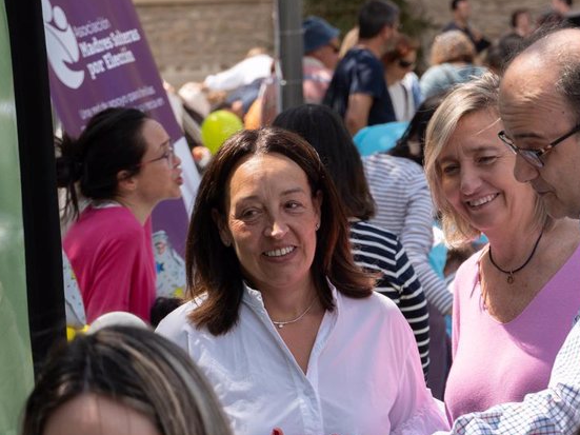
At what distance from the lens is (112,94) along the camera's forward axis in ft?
21.8

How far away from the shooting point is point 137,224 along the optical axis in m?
5.34

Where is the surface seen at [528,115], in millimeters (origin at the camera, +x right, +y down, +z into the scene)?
(472, -201, 3123)

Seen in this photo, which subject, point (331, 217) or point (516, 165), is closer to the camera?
point (516, 165)

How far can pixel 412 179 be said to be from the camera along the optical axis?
20.2 ft

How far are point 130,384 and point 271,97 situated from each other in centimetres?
942

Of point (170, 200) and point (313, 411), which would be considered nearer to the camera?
point (313, 411)

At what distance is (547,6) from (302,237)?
22193 millimetres

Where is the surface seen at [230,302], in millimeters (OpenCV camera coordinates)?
(-139, 197, 3626)

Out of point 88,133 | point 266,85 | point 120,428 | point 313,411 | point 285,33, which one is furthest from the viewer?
point 266,85

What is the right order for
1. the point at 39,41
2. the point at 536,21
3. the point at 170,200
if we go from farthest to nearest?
1. the point at 536,21
2. the point at 170,200
3. the point at 39,41

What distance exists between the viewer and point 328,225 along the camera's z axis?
149 inches

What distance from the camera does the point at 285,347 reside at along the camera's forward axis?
3.52 m

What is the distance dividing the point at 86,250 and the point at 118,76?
4.99ft

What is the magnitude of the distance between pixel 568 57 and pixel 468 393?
85 centimetres

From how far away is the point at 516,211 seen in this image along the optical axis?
3.79 m

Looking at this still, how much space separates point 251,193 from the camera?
367 centimetres

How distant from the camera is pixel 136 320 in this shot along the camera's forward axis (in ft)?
9.11

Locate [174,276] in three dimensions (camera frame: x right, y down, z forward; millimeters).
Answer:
(-445, 226, 6020)

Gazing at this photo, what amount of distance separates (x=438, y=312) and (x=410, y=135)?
66cm

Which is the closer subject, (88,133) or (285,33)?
(88,133)

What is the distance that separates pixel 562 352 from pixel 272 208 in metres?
0.94

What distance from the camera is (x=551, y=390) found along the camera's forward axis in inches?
111
